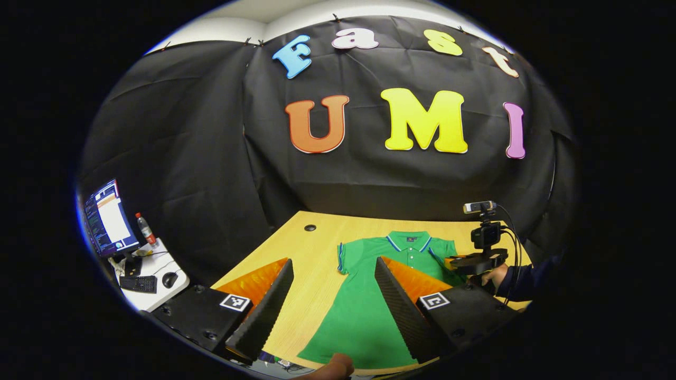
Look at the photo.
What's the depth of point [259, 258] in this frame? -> 50.7 cm
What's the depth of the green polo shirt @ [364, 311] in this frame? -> 30.1 cm
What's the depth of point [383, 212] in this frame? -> 72.5 cm
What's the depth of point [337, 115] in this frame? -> 60.1 cm
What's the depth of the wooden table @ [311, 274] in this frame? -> 44.5 cm
